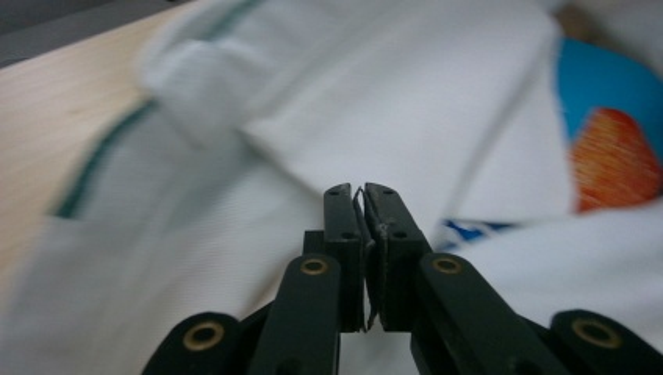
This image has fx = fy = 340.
How far away from the viewer does the point at (610, 141) sit?
17 centimeters
How far off is the spot at (210, 263) from whoever took this picture?
19 centimeters
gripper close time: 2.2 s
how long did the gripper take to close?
2.2 s
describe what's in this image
A black two-finger gripper is held over rumpled white fabric with a green stripe and a blue and orange printed area, on a light wooden surface.
Which one is more in the foreground, the spot at (519, 163) or the spot at (175, 292)?
the spot at (519, 163)
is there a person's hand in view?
No, there's no hand in view.
How far into the scene is the spot at (291, 216), counting from the camera?
20 centimeters
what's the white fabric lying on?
a light wooden surface
